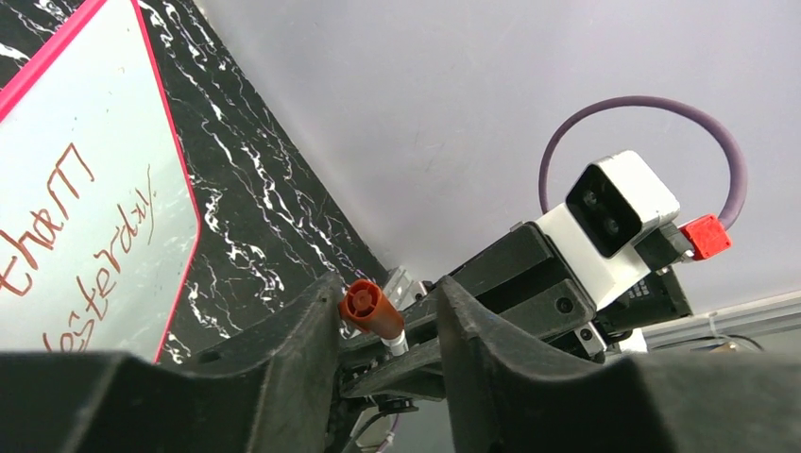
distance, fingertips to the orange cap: 2.9 cm
